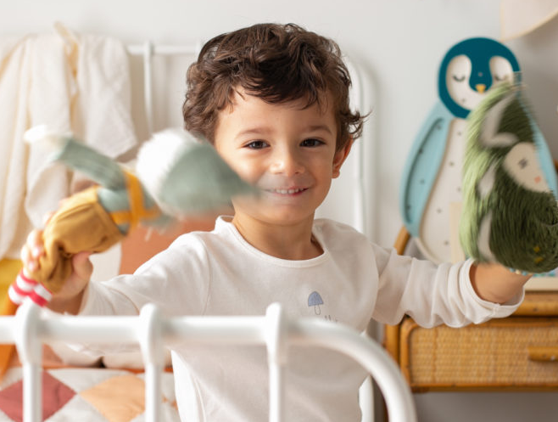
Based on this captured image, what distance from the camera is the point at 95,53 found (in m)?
1.77

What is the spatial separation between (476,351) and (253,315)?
0.83 metres

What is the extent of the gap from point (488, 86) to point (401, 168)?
32cm

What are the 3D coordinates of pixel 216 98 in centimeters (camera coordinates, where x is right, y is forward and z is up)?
(-8, 89, 15)

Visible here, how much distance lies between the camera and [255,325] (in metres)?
0.49

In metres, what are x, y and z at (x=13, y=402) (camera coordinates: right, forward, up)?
(-0.49, 1.26, -0.35)

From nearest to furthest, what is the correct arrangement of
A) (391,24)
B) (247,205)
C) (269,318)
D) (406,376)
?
1. (269,318)
2. (247,205)
3. (406,376)
4. (391,24)

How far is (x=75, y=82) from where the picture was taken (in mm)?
1753

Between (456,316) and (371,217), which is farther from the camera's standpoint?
(371,217)

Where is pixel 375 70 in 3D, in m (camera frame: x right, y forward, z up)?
(0.27, 1.89, 0.39)

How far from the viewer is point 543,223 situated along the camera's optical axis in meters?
0.72

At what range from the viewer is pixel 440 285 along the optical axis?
0.94 meters

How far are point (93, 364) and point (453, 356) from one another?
0.79 metres

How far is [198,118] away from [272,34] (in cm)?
15

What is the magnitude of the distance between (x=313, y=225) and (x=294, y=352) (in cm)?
22

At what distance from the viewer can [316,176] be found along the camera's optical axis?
2.78ft

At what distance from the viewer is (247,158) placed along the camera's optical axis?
0.82 meters

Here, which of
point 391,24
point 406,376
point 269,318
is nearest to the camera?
point 269,318

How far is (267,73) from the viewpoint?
860mm

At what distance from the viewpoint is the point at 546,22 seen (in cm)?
185

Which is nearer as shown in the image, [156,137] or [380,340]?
[156,137]

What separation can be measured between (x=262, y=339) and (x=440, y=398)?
5.05ft

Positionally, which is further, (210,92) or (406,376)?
(406,376)
